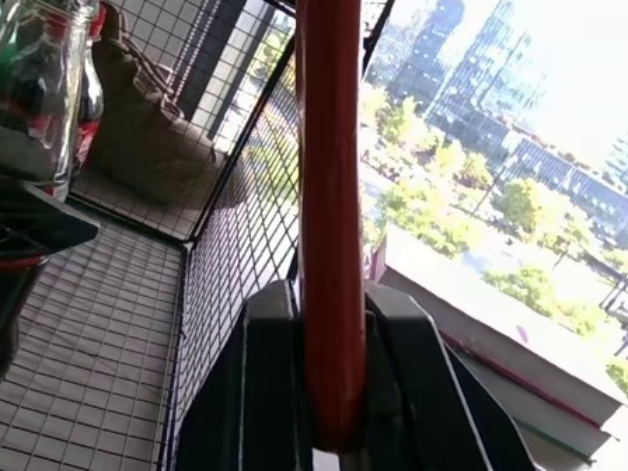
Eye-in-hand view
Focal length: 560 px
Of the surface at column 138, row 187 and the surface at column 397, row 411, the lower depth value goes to the surface at column 397, row 411.
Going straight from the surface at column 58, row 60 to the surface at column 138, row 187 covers 25.6 centimetres.
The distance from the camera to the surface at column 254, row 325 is 7.5 centimetres.
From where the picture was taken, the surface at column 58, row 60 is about 20.5 centimetres away.
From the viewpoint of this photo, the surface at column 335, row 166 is 6.7 centimetres away.
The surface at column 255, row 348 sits 7.1 centimetres from the camera.
